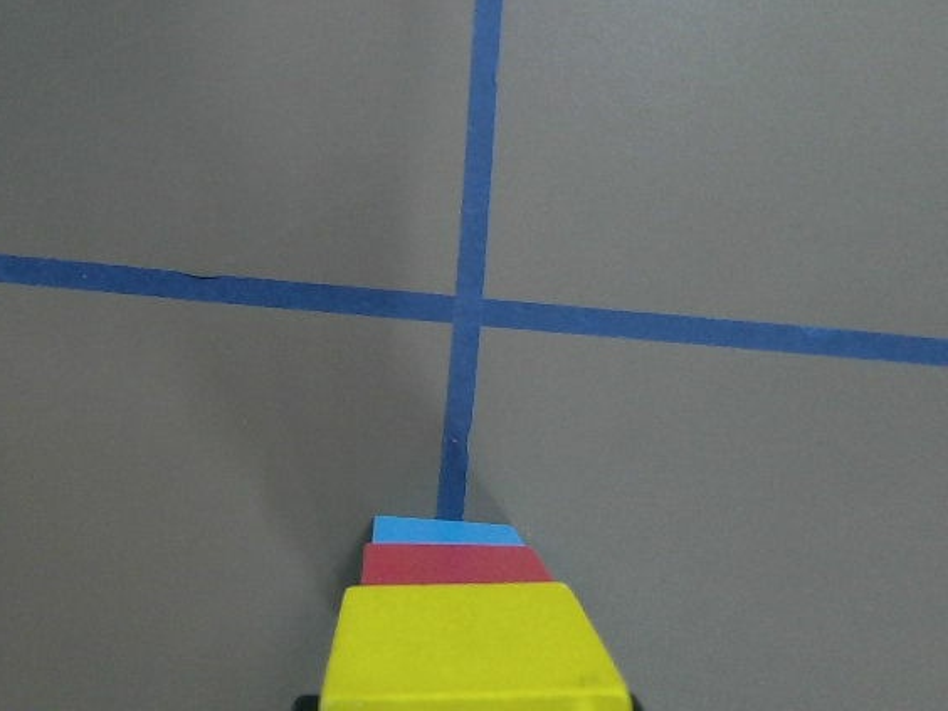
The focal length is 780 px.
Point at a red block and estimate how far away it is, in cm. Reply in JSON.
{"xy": [394, 563], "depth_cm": 21.7}
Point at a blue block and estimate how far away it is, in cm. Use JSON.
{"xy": [389, 530], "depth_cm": 26.9}
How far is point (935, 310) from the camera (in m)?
0.285
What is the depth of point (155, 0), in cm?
28.0
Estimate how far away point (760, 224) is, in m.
0.284
